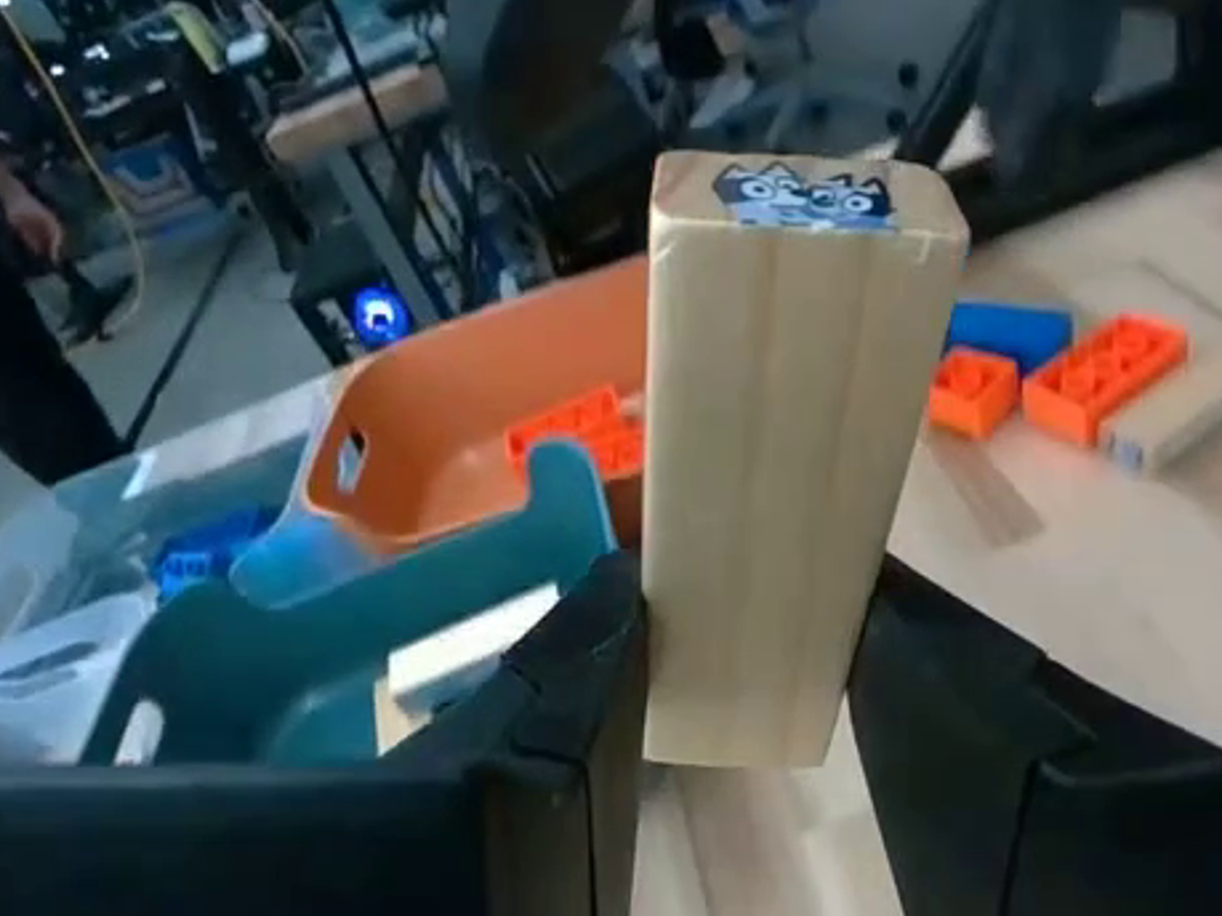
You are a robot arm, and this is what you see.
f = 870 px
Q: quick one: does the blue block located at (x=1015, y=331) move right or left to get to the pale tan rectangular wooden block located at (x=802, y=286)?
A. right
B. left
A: B
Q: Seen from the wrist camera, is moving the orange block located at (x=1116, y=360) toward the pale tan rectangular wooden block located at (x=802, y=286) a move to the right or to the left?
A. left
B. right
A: A
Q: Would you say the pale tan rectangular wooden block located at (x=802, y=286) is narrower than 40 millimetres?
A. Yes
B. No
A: A
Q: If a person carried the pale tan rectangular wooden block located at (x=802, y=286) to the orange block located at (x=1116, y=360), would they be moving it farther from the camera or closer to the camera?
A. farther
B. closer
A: A
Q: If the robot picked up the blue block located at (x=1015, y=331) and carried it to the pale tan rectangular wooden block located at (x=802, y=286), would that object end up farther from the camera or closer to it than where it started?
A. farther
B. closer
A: B
